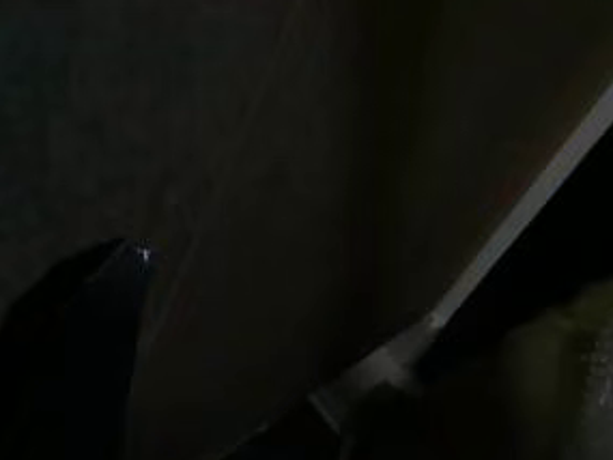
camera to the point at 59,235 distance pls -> Roughly 0.337 m.
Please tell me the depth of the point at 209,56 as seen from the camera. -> Roughly 0.313 m.
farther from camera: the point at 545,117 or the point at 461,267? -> The point at 461,267.
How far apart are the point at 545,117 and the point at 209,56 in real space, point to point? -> Roughly 0.494 m.
